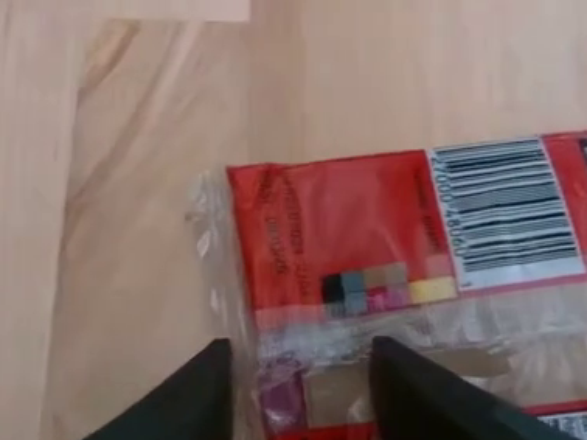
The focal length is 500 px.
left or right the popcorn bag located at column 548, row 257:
Right
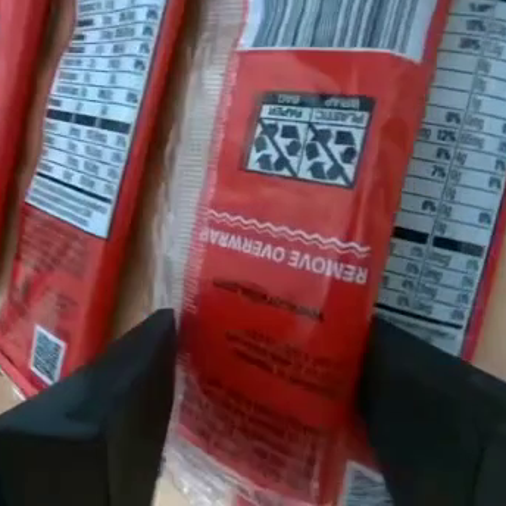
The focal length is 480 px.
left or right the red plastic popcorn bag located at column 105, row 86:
Left
